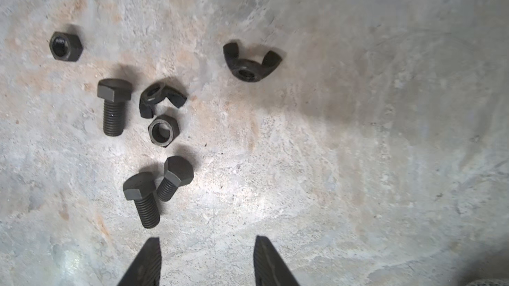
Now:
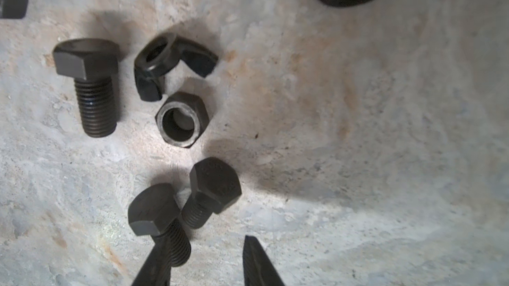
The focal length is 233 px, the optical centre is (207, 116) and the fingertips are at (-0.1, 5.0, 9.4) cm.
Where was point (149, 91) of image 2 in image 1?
[146, 112]
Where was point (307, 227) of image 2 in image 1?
[232, 206]
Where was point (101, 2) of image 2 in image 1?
[125, 60]
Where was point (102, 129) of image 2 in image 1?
[115, 131]
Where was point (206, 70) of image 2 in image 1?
[180, 104]
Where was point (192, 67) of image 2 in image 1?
[172, 101]
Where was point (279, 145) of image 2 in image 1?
[218, 152]
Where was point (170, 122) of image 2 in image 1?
[156, 131]
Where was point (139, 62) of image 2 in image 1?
[143, 95]
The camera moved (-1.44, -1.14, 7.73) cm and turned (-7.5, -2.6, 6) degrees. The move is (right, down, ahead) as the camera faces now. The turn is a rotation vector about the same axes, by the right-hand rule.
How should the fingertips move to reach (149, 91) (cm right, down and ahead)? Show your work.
Same point in image 1: (146, 112)
Lens distortion: small
With the camera's turn undone = (146, 112) rotated by (7.5, 2.6, -6) degrees = (155, 87)
Shift in x = 155 - 149 = 6 px, too small to triangulate
Depth by eye: about 10.5 cm
Right of the camera = (x - centre x) * depth / focal length = (149 - 207) * 10.5 / 233 = -2.6 cm
Down from the camera = (y - centre y) * depth / focal length = (91 - 116) * 10.5 / 233 = -1.1 cm
Offset = (right, down, depth) - fingertips = (-2.6, -1.1, 10.5) - (-0.1, 5.0, 9.4) = (-2.5, -6.1, 1.1) cm
If I closed now, would that point be between the fingertips? no
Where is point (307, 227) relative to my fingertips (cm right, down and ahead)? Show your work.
Same point in image 1: (232, 206)
Lens distortion: small
With the camera's turn undone = (232, 206) rotated by (7.5, 2.6, -6) degrees = (249, 169)
Shift in x = 249 - 307 = -58 px
Pixels from centre = 249 - 207 = 42 px
Depth = (focal length * move right - pixels from centre * move ahead) / shift = (233 * (-1.44) - 42 * 7.73) / (-58) = (-335.52 - 324.66) / (-58) = -660.18 / (-58) = 11.4 cm
Right of the camera: about 4.9 cm
Down from the camera: about 5.1 cm
Offset = (right, down, depth) - fingertips = (4.9, 5.1, 11.4) - (-0.1, 5.0, 9.4) = (5.0, 0.1, 2.0) cm
If I closed now, would that point be between the fingertips? no
